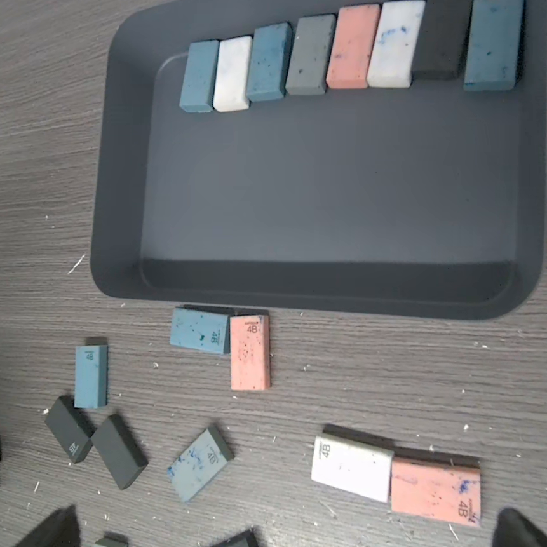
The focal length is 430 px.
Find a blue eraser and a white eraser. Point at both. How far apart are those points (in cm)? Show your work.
Blue eraser: pixel (494, 42), depth ~ 22.5 cm
White eraser: pixel (350, 465), depth ~ 24.4 cm
Difference in the image plane ~ 22.8 cm
Depth difference = 24.4 - 22.5 = 1.9 cm
Total distance = sqrt(difference in the image plane**2 + depth difference**2) = sqrt(22.8**2 + 1.9**2) = 22.9 cm
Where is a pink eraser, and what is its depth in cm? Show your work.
Position in the image: (359, 18)
Opposite edges: (345, 87), (360, 5)
Size in pixels = sqrt((360 - 345)**2 + (87 - 5)**2) = 83 px
Physical size ~ 4.8 cm
Distance from the camera = focal length * physical size / size in pixels = 430 * 4.8 / 83 = 24.9 cm
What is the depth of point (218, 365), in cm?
29.7
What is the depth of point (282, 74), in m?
0.278
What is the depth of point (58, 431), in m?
0.343
